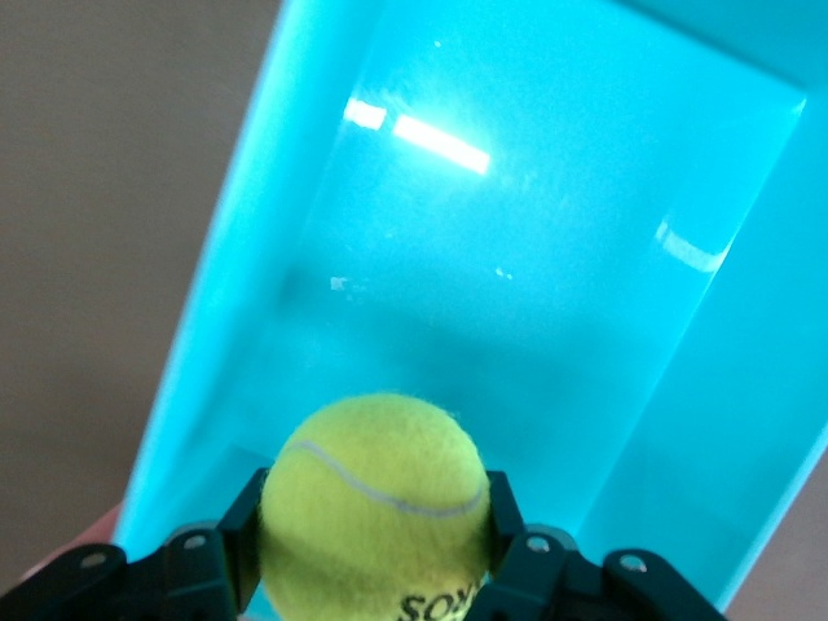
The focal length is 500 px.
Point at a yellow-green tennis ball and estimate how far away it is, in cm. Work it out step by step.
Pixel: (375, 494)
Edge pixels: (260, 507), (488, 507)
Size in the image = 488 − 260 = 228 px
Real size ≈ 6.1 cm
Distance = focal length × real size / size in the image = 500 × 6.1 / 228 = 13.4 cm
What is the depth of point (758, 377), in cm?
23.3
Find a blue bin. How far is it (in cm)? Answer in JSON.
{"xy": [538, 219], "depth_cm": 26.6}
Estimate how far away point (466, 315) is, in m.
0.28
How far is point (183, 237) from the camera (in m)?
0.26
